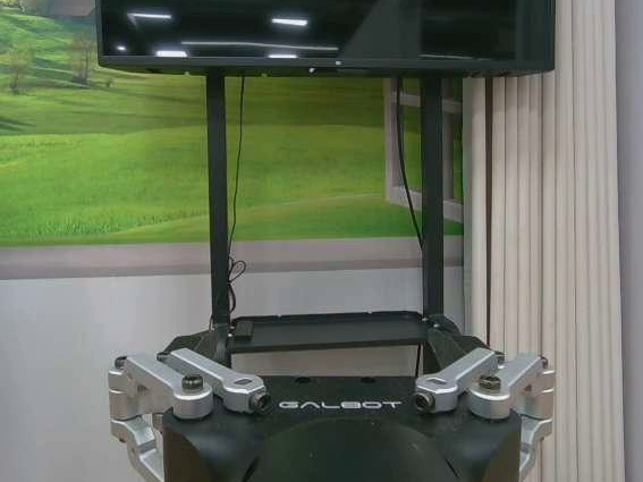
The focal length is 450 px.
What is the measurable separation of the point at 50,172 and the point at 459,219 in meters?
1.087

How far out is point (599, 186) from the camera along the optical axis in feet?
3.607

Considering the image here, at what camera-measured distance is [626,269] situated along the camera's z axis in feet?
3.716

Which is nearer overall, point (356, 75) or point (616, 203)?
point (356, 75)

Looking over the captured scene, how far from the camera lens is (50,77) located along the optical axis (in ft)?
3.600

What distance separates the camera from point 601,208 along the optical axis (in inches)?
43.44

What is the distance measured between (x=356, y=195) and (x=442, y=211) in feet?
0.747

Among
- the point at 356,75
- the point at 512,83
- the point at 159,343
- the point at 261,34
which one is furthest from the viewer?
the point at 159,343

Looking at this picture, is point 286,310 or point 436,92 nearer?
point 436,92

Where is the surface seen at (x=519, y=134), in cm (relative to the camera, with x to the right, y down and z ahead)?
(47.8, -25.8, 108.3)

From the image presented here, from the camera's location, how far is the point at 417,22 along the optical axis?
0.938 metres

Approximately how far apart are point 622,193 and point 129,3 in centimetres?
121.9

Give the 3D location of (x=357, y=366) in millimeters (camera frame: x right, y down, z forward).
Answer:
(98, 343, 1219)

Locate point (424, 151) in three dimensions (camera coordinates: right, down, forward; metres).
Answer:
(0.253, -0.222, 1.101)

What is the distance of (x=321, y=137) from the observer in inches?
46.19

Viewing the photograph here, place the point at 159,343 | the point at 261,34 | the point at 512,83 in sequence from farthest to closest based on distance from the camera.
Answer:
1. the point at 159,343
2. the point at 512,83
3. the point at 261,34

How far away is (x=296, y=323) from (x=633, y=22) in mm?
1080

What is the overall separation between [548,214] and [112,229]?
1100 millimetres

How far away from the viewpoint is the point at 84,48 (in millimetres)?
1101

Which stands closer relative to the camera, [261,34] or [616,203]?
[261,34]

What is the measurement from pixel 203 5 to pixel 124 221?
57.4cm

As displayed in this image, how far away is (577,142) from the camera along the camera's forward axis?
1090mm

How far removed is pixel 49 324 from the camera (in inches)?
44.71
